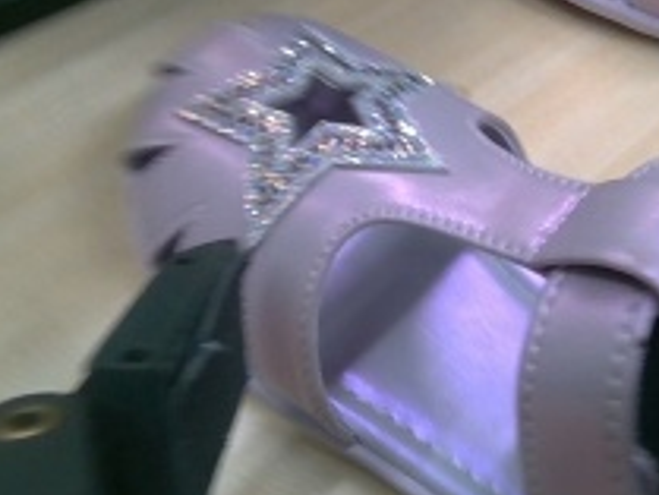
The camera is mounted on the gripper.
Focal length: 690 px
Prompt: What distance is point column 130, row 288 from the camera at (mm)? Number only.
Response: 152

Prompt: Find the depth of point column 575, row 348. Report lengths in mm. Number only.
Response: 83

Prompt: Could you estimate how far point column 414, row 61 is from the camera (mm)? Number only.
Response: 192

